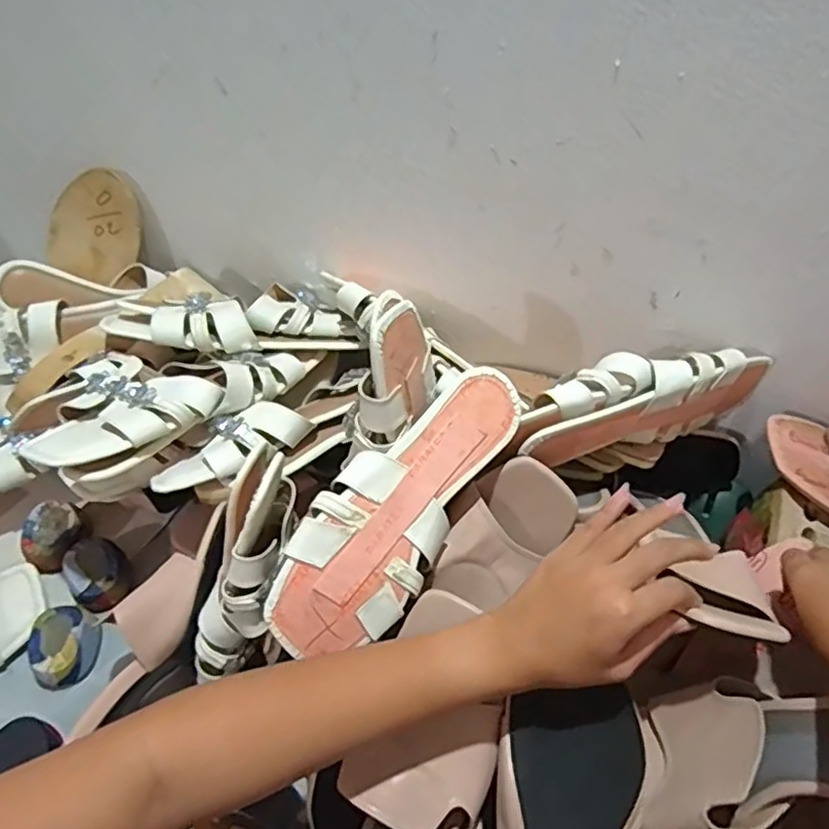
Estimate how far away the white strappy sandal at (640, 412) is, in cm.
51.4
